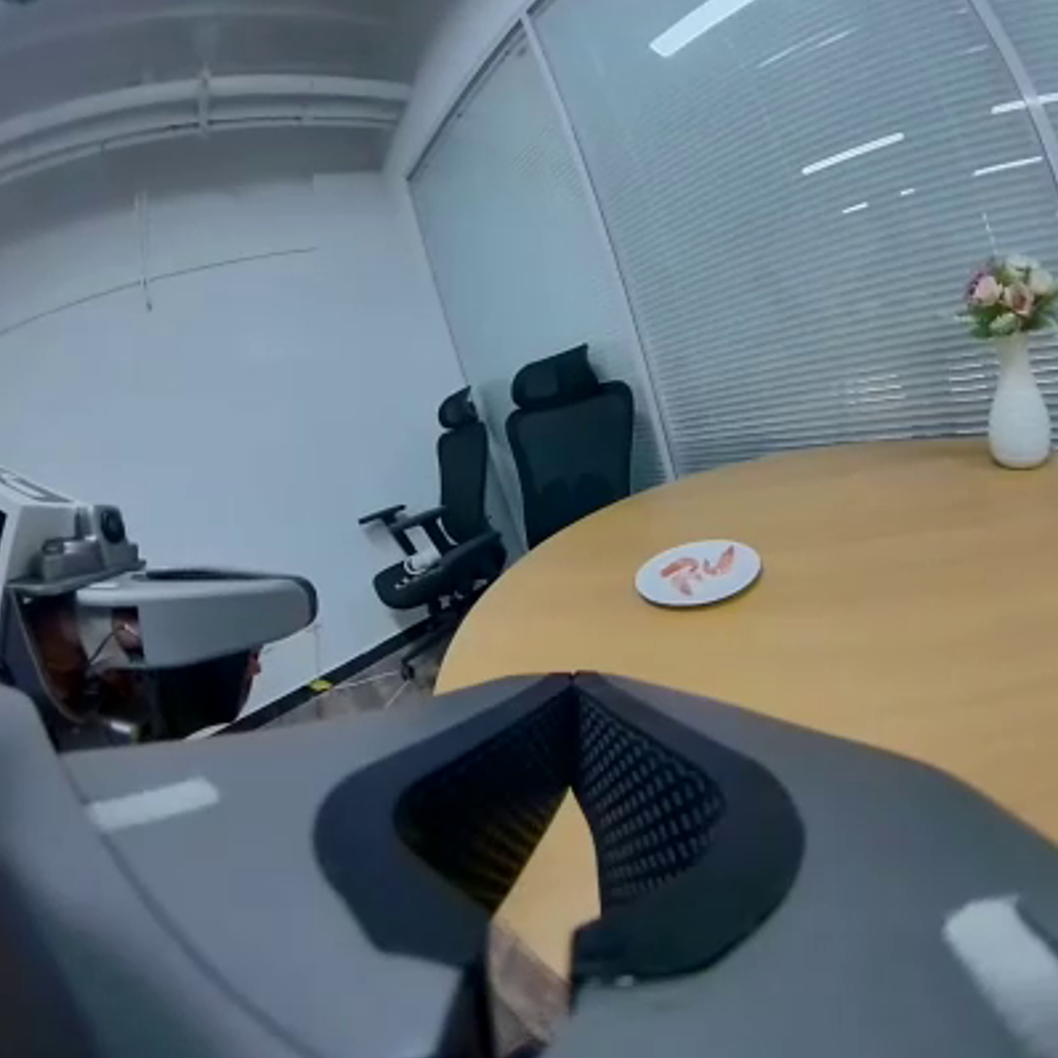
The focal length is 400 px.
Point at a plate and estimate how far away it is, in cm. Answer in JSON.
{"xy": [695, 578], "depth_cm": 46.3}
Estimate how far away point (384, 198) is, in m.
1.812
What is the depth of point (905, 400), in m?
0.696
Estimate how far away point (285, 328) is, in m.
1.598
